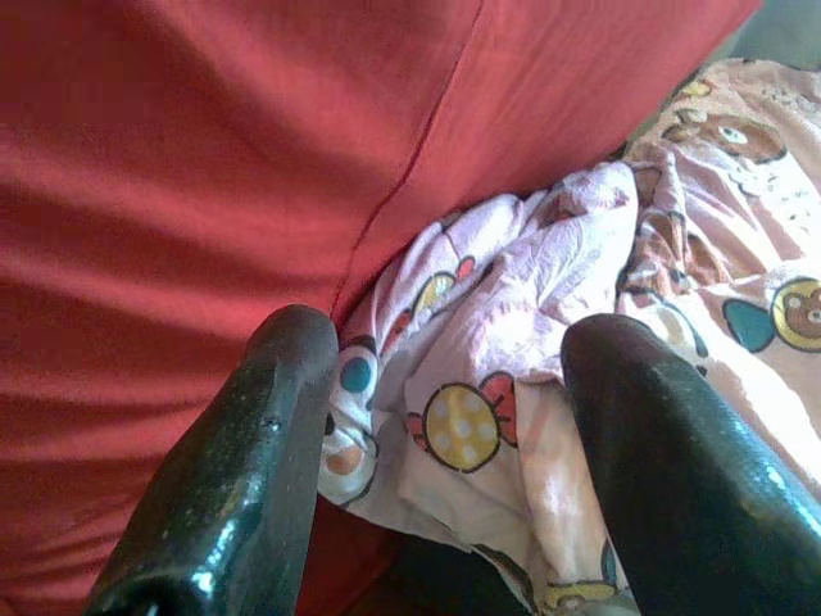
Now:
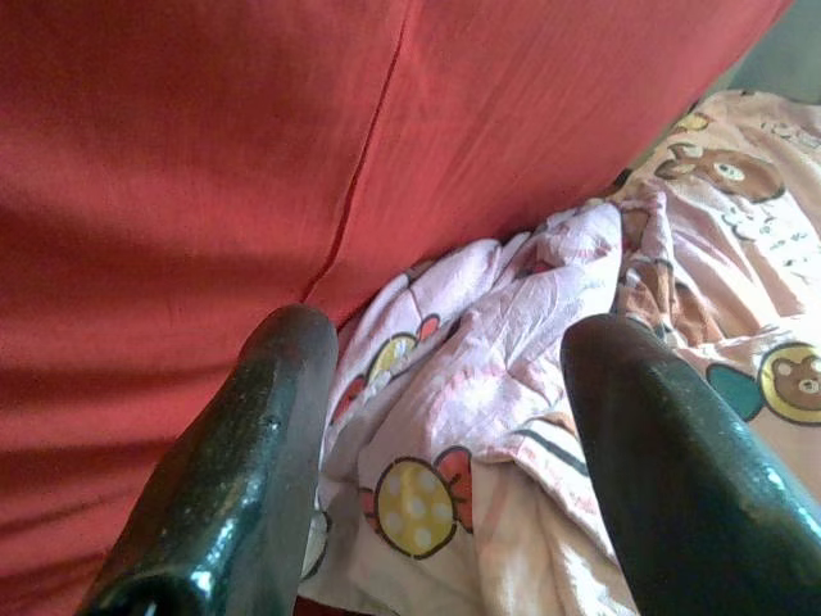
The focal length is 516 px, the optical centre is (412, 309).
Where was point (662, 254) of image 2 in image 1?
[675, 207]
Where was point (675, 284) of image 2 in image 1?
[687, 235]
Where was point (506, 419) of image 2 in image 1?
[541, 348]
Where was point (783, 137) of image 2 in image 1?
[783, 103]
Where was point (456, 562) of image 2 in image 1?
[500, 476]
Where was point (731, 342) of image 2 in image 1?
[744, 280]
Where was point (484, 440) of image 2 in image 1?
[524, 365]
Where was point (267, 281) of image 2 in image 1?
[356, 195]
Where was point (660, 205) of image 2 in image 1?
[670, 164]
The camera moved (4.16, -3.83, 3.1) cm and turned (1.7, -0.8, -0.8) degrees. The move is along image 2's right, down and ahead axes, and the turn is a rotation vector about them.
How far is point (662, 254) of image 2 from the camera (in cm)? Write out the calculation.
Same point in image 1: (675, 207)
Lens distortion: small
Without the rotation = (675, 207) rotated by (-1.7, 0.8, 0.8) degrees = (684, 226)
Disparity in y = 226 - 254 = -28 px
Pixels from centre = 226 - 309 = -83 px
Depth = (focal length * move down - pixels from centre * move ahead) / disparity = (516 * (-3.83) - (-83) * 3.1) / (-28) = (-1976.28 - (-257.3)) / (-28) = -1718.98 / (-28) = 61.4 cm
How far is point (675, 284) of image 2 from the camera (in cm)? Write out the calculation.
Same point in image 1: (687, 235)
Lens distortion: small
Without the rotation = (687, 235) rotated by (-1.7, 0.8, 0.8) degrees = (696, 254)
Disparity in y = 254 - 284 = -30 px
Pixels from centre = 254 - 309 = -55 px
Depth = (focal length * move down - pixels from centre * move ahead) / disparity = (516 * (-3.83) - (-55) * 3.1) / (-30) = (-1976.28 - (-170.5)) / (-30) = -1805.78 / (-30) = 60.2 cm
